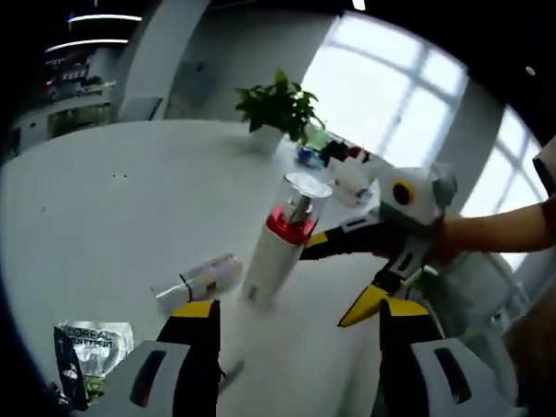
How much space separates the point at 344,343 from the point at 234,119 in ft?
8.679

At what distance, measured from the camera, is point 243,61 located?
203.0 cm

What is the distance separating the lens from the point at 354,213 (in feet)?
2.019

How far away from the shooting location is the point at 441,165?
0.513 ft

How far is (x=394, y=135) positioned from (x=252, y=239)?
80.78 inches

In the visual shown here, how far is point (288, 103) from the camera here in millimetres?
743

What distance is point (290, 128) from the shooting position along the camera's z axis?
78.0 cm

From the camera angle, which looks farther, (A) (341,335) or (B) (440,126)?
(B) (440,126)

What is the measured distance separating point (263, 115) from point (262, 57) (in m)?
1.992

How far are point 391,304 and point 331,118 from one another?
2217 millimetres

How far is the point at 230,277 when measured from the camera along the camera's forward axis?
9.16 inches

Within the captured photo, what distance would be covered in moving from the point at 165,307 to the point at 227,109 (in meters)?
2.673

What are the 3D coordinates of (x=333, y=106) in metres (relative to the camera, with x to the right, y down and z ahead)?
(0.592, -1.157, 1.905)

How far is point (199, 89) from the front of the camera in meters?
2.369

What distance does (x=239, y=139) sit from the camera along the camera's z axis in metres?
0.934

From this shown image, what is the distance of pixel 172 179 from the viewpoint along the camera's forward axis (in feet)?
1.325

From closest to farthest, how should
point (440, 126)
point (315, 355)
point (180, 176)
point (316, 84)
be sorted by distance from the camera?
point (315, 355) → point (180, 176) → point (440, 126) → point (316, 84)

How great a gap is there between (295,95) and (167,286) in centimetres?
85.4

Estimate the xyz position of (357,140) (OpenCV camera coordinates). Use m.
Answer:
(0.858, -0.760, 1.910)

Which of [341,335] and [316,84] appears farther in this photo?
[316,84]

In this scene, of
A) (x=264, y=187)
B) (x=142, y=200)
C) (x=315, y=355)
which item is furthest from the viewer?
(x=264, y=187)

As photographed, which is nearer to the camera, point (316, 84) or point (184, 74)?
point (316, 84)

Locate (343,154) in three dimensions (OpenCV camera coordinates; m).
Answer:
(0.374, -0.317, 1.059)
